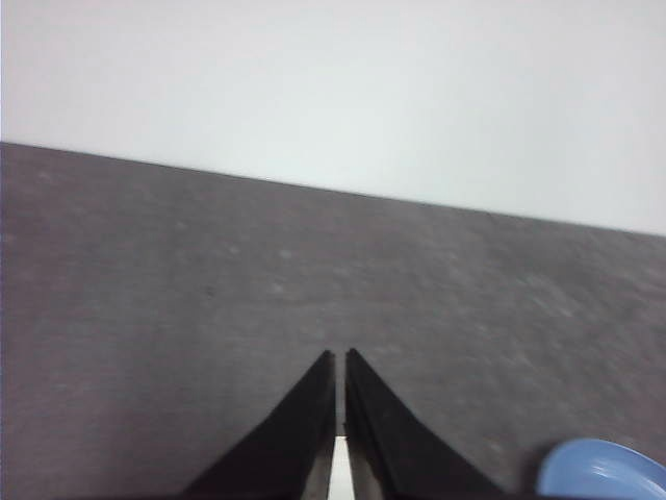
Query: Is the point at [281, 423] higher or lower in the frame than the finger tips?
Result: lower
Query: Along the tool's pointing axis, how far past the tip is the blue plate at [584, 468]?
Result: 24.8 centimetres
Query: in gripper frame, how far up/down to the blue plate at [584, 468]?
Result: down by 28.4 centimetres
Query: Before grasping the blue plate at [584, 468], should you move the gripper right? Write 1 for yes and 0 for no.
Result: 1
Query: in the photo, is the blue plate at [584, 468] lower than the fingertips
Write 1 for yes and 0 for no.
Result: 1
